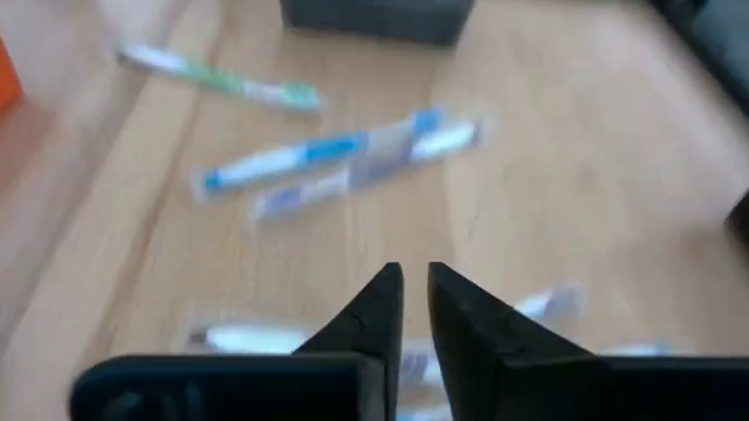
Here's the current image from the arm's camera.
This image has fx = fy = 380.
- claw tip to the toothbrush near (293, 95) distance: 9 in
